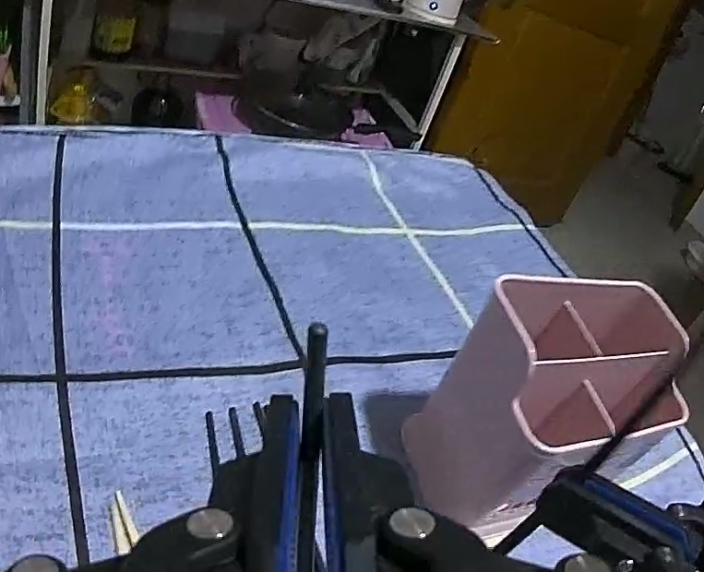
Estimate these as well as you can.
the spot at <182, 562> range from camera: 7.1 centimeters
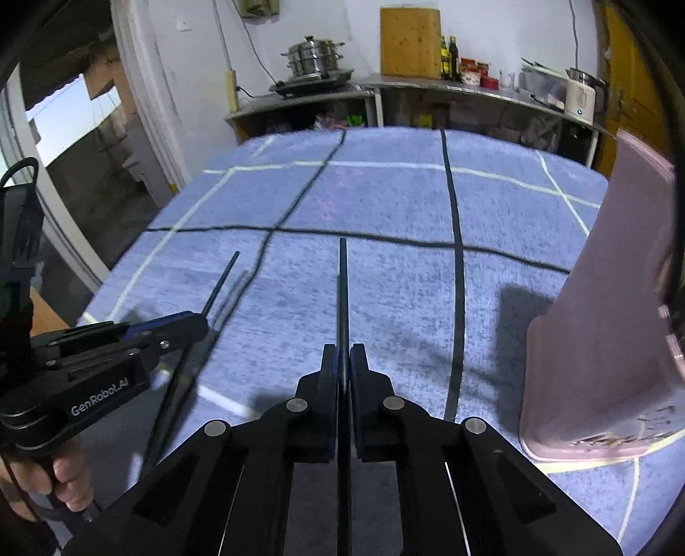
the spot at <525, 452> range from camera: 9.7 centimeters
